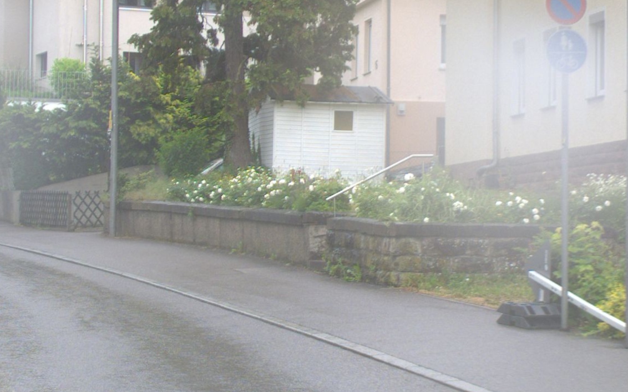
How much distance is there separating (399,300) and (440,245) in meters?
1.20

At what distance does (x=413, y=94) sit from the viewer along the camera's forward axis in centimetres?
4870

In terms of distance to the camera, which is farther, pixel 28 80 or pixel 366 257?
pixel 28 80

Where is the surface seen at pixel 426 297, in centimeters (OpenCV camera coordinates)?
(140, 125, 2363)

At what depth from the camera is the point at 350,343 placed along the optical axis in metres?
17.6

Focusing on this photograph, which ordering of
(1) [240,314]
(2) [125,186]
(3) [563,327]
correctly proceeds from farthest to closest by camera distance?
(2) [125,186]
(1) [240,314]
(3) [563,327]

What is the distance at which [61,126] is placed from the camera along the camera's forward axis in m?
51.1

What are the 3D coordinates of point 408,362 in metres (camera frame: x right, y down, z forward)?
(0.78, 1.37, 15.69)

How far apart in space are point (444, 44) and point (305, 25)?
1094 centimetres

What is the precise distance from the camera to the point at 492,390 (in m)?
13.7

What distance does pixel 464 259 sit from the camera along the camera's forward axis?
24.2 m

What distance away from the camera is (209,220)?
35790 mm

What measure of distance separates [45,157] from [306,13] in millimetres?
14826

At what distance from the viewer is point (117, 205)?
51.5 metres

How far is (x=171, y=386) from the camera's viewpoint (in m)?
14.1

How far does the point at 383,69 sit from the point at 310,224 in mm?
21896

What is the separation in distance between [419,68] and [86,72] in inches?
649

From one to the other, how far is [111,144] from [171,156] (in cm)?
179

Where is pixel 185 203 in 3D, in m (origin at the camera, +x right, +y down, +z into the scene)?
(-2.65, 0.15, 39.10)

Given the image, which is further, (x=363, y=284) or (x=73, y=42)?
(x=73, y=42)

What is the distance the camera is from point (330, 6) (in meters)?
39.7

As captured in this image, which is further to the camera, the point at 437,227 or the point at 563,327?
the point at 437,227

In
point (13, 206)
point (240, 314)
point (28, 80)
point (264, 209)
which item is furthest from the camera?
point (28, 80)
